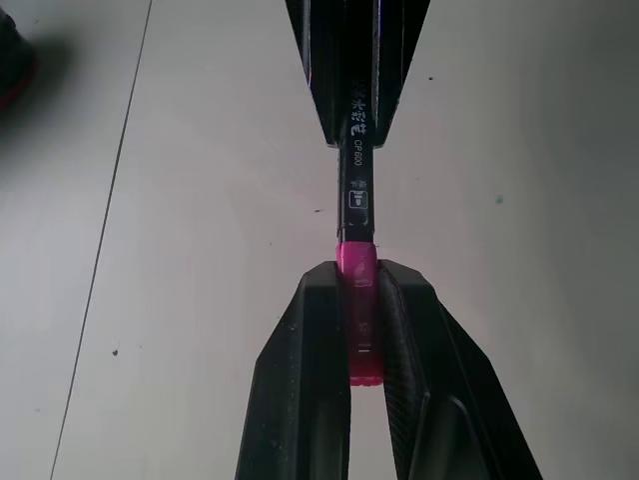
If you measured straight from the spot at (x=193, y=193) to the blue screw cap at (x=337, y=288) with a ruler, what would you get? I can't answer that: there isn't a blue screw cap in the photo.
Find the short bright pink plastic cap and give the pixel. (x=357, y=300)
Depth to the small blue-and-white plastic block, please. There isn't a small blue-and-white plastic block in this view.
